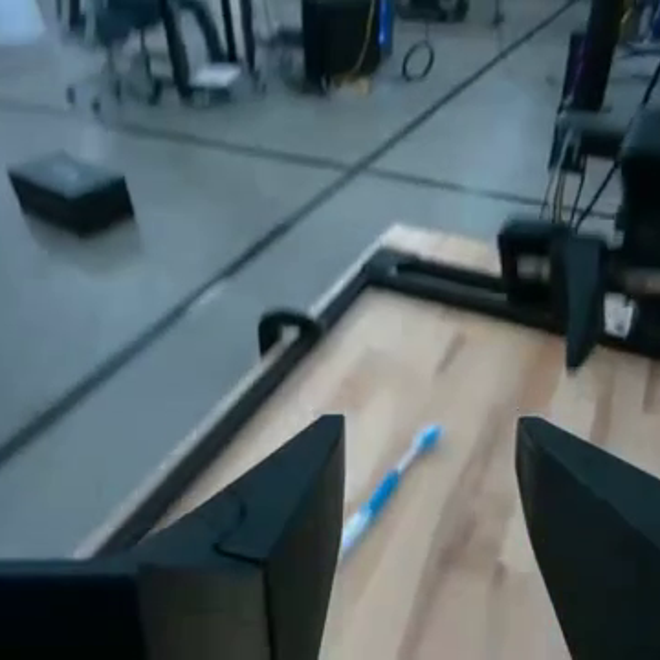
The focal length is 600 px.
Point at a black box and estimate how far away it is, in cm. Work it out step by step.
Position in the image: (72, 193)
Endpoints: (9, 170), (131, 216)
Size in the image = √((131 − 9)² + (216 − 170)²) = 130 px
True size ≈ 60.4 cm
Distance from the camera = focal length × true size / size in the image = 600 × 60.4 / 130 = 278.8 cm
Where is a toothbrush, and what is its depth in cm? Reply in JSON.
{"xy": [362, 519], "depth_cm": 50.3}
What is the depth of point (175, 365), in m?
1.962
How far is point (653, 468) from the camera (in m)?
0.556
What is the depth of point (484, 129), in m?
3.716
